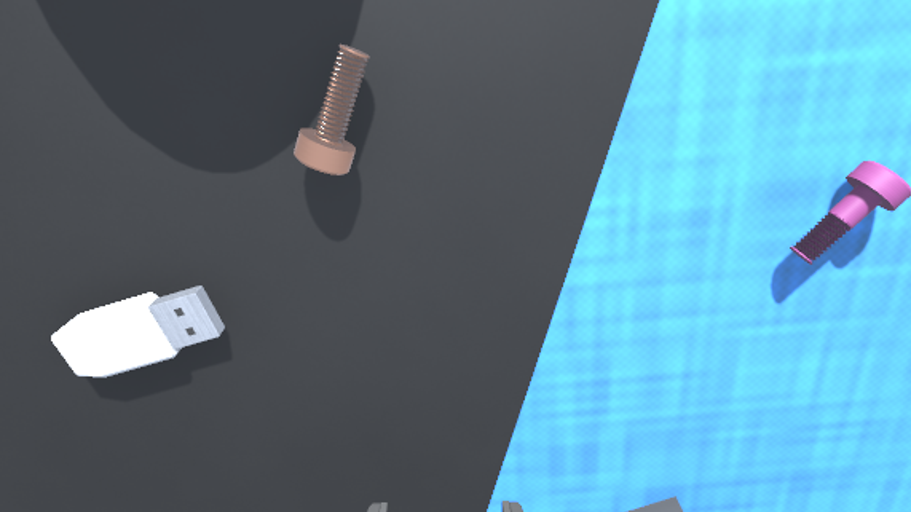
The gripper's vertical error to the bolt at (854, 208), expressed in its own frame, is 7.9 centimeters up.
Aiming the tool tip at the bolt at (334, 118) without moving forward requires 2.1 centimeters left and 9.7 centimeters up.
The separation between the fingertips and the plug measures 8.6 centimeters.
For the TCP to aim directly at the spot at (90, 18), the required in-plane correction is 6.7 centimeters left and 11.5 centimeters up.
